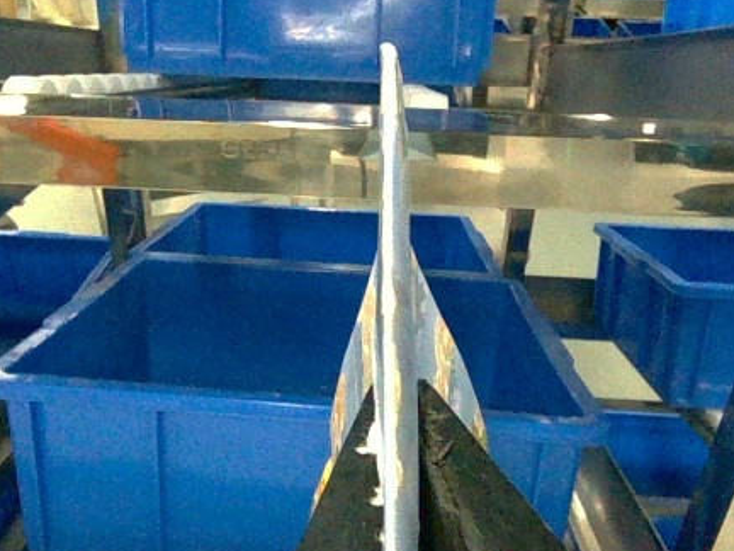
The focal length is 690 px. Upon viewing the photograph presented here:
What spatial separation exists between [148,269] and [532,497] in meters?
0.518

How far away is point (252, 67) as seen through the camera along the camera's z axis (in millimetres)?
605

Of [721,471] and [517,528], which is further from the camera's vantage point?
[721,471]

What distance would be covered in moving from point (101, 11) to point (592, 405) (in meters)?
0.772

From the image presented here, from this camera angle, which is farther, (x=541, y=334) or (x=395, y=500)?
(x=541, y=334)

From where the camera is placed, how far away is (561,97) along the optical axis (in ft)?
3.094

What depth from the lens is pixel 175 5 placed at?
58.9 cm

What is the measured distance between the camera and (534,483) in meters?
0.523

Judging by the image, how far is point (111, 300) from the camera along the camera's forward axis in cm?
71.7

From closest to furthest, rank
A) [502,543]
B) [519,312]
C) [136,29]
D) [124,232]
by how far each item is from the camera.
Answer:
[502,543] → [136,29] → [519,312] → [124,232]

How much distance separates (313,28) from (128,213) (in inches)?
24.98

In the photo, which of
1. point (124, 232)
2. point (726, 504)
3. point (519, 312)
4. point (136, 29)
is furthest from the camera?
point (124, 232)

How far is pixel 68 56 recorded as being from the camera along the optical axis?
0.895m

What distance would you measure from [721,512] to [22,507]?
19.75 inches

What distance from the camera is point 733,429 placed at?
0.417 meters

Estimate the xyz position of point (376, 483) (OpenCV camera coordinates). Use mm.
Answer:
(1, 22, 75)

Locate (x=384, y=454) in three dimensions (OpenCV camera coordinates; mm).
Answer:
(2, 21, 79)

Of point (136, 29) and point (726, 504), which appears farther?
point (136, 29)

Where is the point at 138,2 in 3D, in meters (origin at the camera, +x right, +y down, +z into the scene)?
(-0.203, -0.244, 0.589)

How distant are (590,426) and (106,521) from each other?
380 mm

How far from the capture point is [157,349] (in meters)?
0.854

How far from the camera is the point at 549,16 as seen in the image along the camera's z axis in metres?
0.942

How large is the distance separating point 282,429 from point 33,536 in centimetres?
22.8
